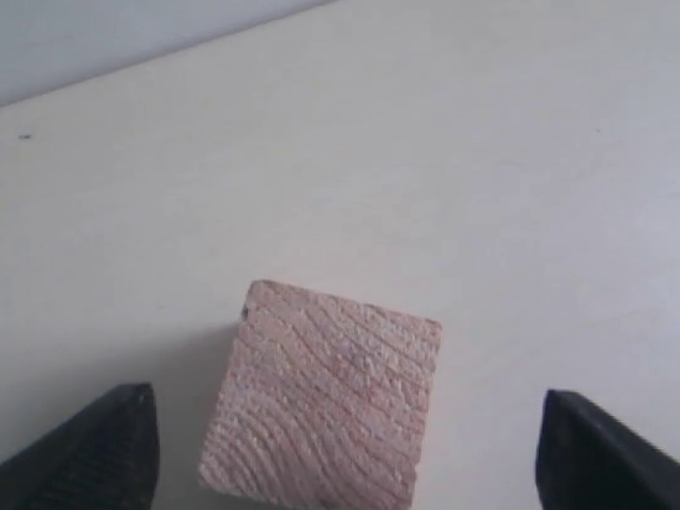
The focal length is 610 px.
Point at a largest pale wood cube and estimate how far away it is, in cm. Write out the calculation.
Pixel: (320, 420)
Opposite edges: (300, 509), (347, 300)
Apparent span = √((347 − 300)² + (509 − 300)²) = 214 px
True span ≈ 5.0 cm
Depth = focal length × true span / apparent span = 610 × 5.0 / 214 = 14.3 cm
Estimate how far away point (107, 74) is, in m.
0.217
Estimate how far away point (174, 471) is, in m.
0.183
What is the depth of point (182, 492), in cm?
18.1
